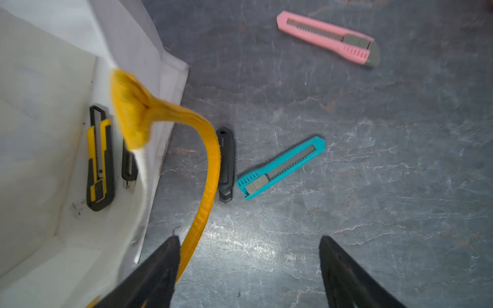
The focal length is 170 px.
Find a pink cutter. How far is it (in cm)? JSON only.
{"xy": [350, 43], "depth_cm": 25.2}
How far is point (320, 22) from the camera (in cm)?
26.2
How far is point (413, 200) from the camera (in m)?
0.249
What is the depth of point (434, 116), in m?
0.249
